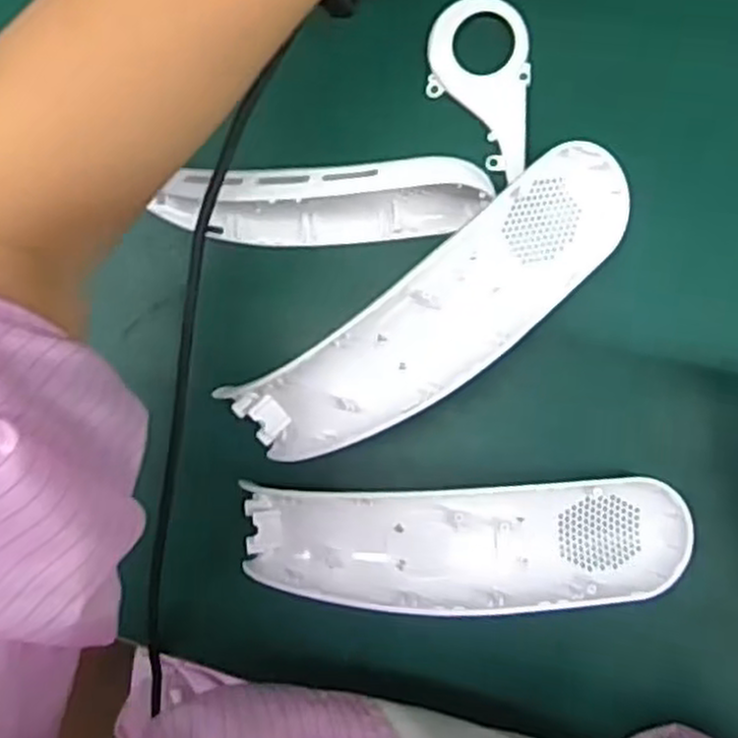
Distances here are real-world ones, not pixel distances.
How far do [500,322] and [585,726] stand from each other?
7.66 inches

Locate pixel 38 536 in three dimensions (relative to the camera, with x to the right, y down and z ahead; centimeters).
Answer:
(-7.8, 4.0, 18.8)

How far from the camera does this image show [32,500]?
184mm

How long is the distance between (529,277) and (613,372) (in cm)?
5.9

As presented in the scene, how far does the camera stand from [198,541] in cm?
38.5

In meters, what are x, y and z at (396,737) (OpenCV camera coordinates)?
(0.010, 0.132, 0.274)

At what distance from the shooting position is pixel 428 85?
0.367 metres

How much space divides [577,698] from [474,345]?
0.572 ft

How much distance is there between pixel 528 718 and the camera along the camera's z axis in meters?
0.366

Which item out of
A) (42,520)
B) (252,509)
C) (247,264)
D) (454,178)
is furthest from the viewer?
(247,264)

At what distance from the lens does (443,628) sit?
0.373 m

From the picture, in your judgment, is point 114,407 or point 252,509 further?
point 252,509

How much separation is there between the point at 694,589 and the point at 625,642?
0.131ft

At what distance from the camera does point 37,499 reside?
18.5cm

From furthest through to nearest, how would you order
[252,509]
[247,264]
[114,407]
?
1. [247,264]
2. [252,509]
3. [114,407]

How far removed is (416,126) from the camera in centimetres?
36.9

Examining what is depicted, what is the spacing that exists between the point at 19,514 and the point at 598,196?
0.880 feet

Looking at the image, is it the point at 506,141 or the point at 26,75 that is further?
the point at 506,141

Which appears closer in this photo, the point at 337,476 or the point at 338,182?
the point at 338,182

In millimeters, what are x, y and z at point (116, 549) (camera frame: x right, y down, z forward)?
(-66, 47, 208)

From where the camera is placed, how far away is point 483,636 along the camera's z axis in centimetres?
37.1

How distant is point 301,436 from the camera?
1.166ft

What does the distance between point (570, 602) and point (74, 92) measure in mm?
261
